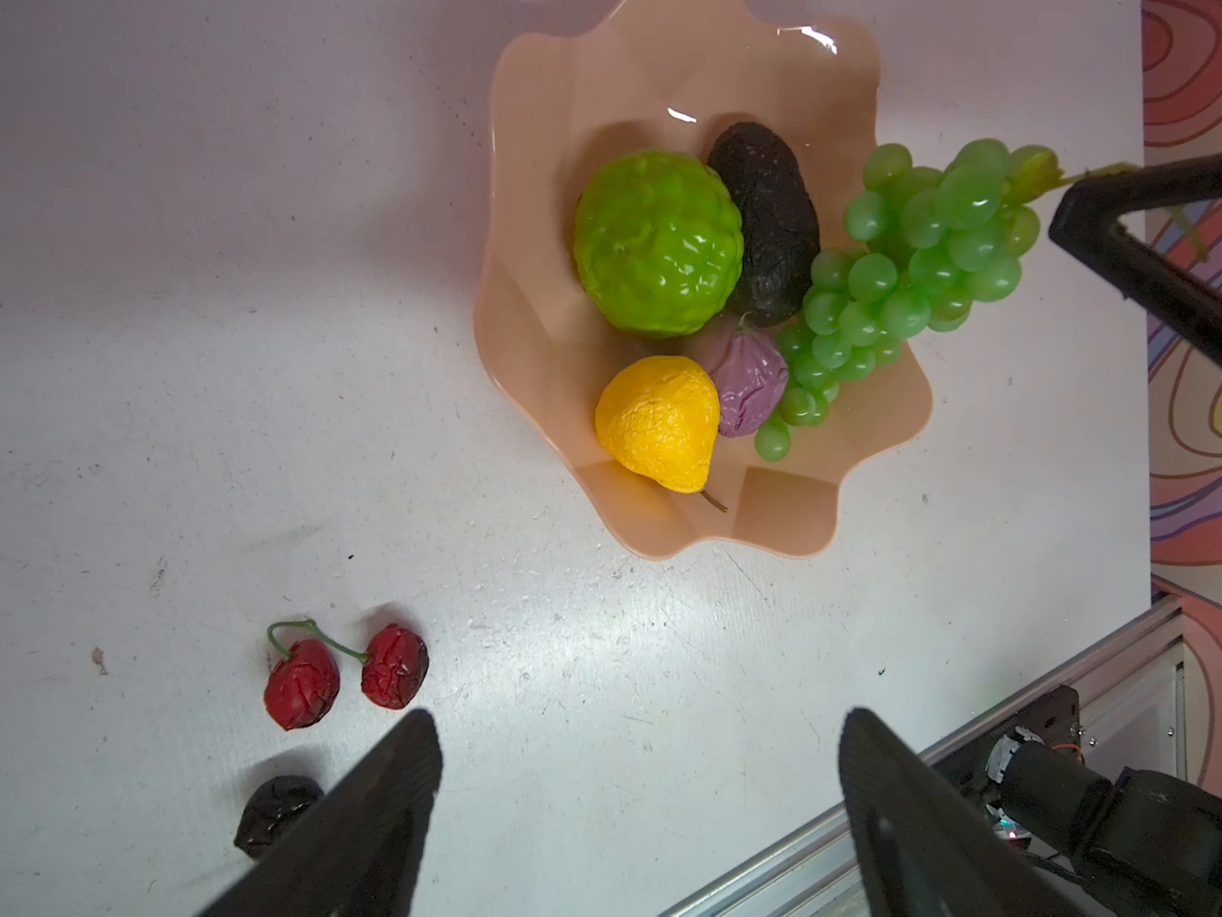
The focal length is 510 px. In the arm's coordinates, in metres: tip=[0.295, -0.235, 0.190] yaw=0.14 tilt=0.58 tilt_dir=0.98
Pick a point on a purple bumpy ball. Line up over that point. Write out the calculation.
Purple bumpy ball: pixel (745, 380)
Going straight down, the gripper lands at: (485, 545)
Offset right in the image ≈ 0.110 m
Offset up in the image ≈ 0.075 m
Image right, in the arm's axes = (cos(yaw), sin(yaw)) = (cos(0.14), sin(0.14)) = (0.990, 0.140)
Image up, in the arm's axes = (-sin(yaw), cos(yaw)) = (-0.140, 0.990)
Move = offset right × image right + offset up × image up = 0.110 × (0.990, 0.140) + 0.075 × (-0.140, 0.990) = (0.098, 0.090) m
Target = tip + move = (0.295, -0.235) + (0.098, 0.090) = (0.393, -0.145) m
Distance to move = √(0.098² + 0.090²) = 0.133 m
Lined up already (within 0.02 m)? 0.133 ≥ 0.02, so no
